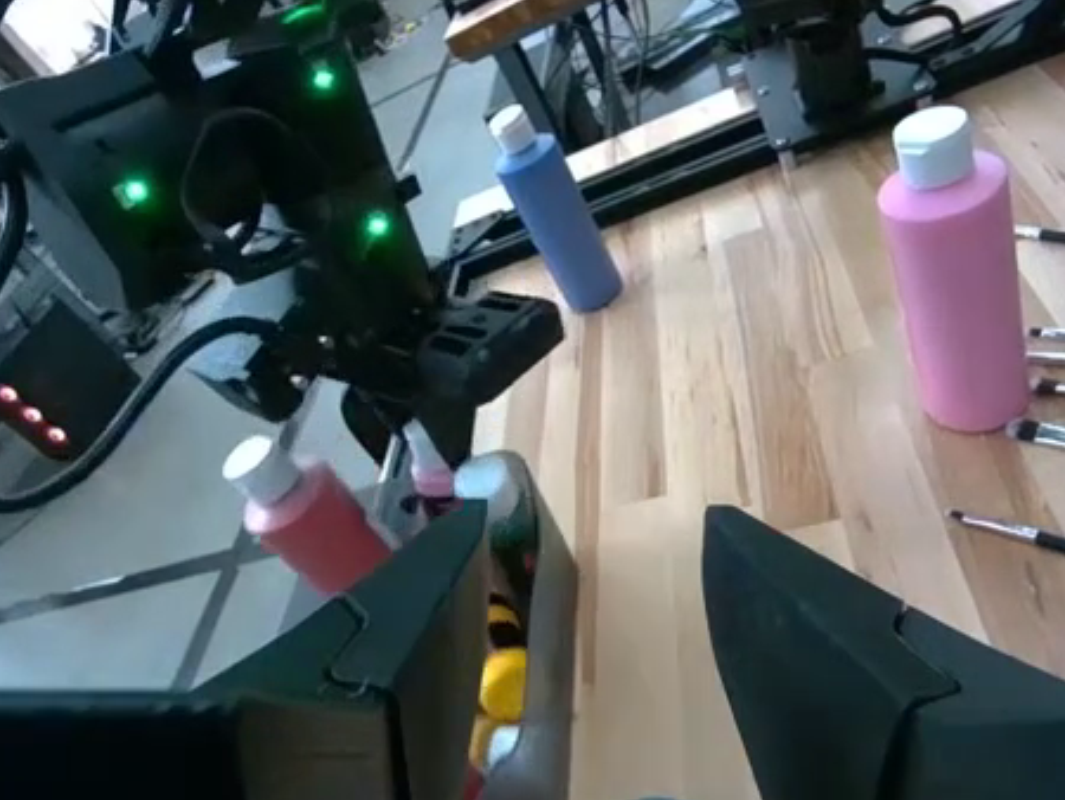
the small red bottle seen at (306, 519) or the blue bottle seen at (533, 173) nearer to camera the small red bottle
Does the blue bottle seen at (533, 173) fit in 30 mm of space side to side? nope
How long is the blue bottle seen at (533, 173) in actual size (mm)? Roughly is fine. 167 mm
distance camera the white cap seen at (933, 136)
(Unit: mm) Roughly is fine. 300 mm
How far from the white cap seen at (933, 136) is the blue bottle seen at (533, 173) (mm)? Roughly is fine. 303 mm
